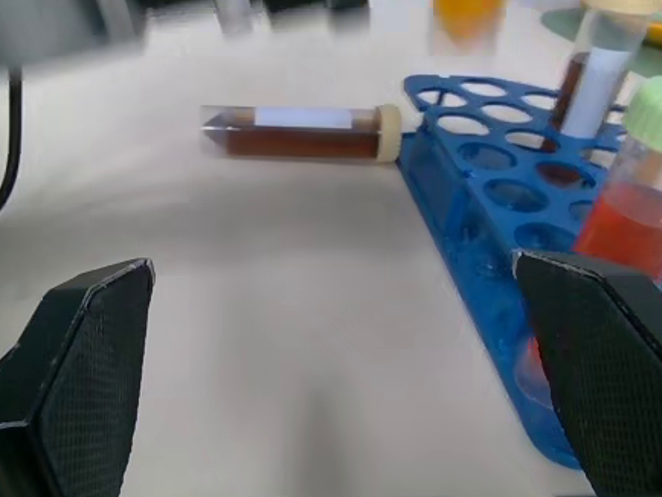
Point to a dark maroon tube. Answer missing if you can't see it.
(302, 131)
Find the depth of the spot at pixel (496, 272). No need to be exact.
25 cm.
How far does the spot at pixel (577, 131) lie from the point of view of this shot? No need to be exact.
32 cm.
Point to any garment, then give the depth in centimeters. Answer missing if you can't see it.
missing
